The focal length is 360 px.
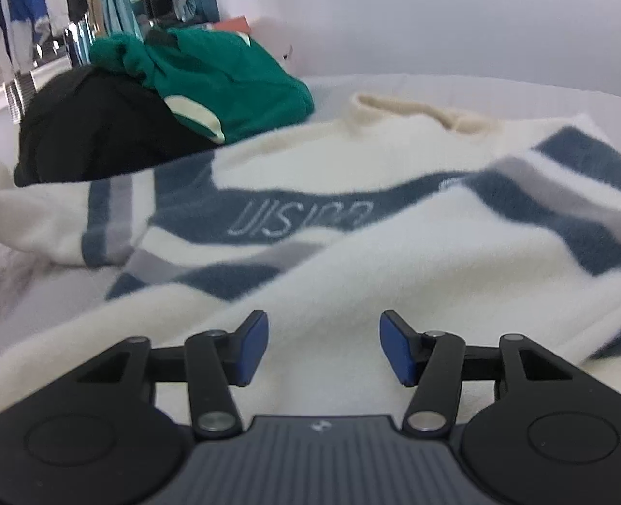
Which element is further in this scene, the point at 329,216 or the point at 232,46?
the point at 232,46

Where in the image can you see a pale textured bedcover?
[607, 97]

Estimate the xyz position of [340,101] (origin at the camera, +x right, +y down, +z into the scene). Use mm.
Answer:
(56, -285, 624)

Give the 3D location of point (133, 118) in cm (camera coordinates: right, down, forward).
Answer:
(-27.0, -19.8, 45.9)

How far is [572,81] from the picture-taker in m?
1.13

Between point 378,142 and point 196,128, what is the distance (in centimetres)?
28.0

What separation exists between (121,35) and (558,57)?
5.412 ft

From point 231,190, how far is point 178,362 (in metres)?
0.31

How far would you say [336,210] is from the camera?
311mm

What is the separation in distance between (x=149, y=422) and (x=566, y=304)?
7.65 inches

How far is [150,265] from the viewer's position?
0.29 metres

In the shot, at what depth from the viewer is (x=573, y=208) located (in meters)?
0.19

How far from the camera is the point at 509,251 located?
179 mm

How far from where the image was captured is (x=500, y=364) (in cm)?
7.8

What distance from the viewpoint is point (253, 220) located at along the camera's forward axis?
326 mm

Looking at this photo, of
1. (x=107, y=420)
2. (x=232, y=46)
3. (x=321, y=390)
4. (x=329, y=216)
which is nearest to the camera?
(x=107, y=420)

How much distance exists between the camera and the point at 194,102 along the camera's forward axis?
47.7 cm

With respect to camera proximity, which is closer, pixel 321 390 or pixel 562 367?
pixel 562 367
